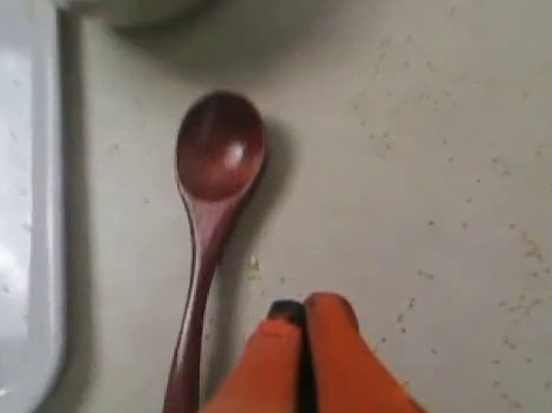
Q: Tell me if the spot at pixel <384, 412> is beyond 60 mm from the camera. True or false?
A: true
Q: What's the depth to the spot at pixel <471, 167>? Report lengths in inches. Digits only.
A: 9.0
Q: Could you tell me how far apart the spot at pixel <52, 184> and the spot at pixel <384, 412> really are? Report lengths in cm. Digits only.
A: 22.3
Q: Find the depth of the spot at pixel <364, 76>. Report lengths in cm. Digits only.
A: 26.0
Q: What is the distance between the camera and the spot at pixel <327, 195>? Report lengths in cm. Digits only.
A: 23.8
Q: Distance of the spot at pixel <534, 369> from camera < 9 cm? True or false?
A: false
